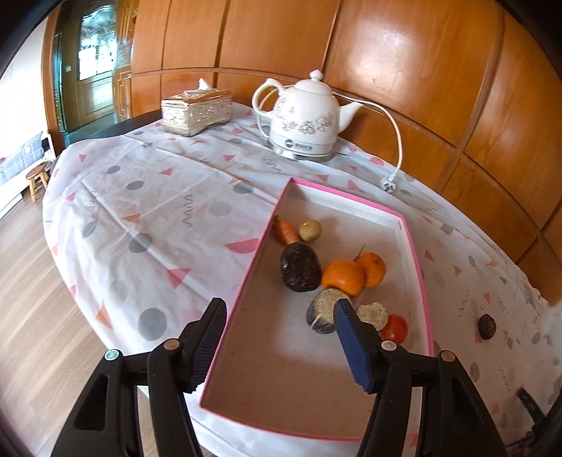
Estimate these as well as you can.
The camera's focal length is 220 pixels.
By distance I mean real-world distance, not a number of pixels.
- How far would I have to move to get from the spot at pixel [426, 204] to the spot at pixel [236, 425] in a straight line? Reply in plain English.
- Close to 524 millimetres.
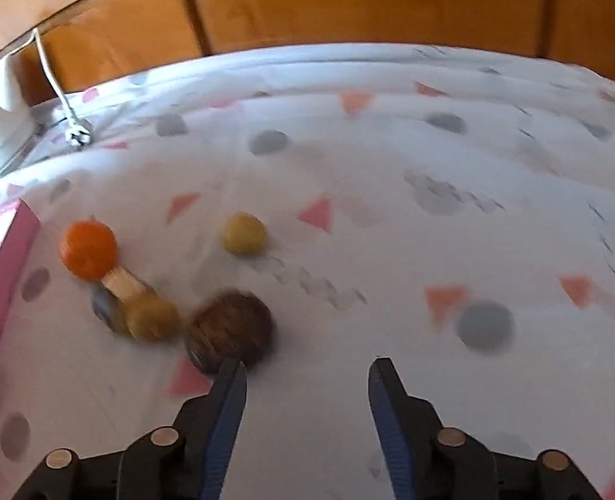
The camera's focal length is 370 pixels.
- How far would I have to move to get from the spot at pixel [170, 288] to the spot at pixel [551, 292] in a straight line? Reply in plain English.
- Close to 221 millimetres.
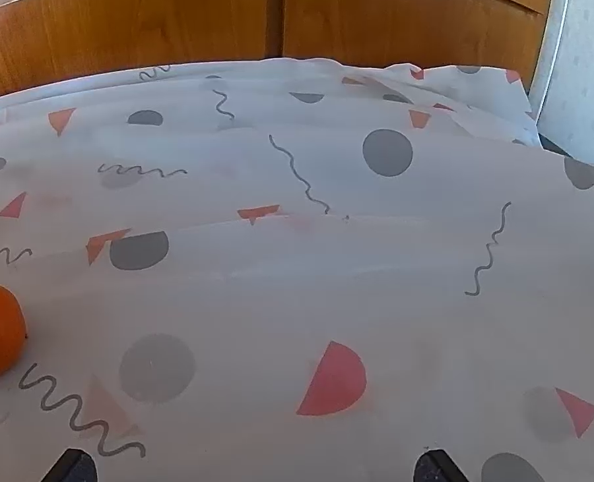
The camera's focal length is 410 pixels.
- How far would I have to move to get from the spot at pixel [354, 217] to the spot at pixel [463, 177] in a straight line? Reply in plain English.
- Close to 77 millimetres.
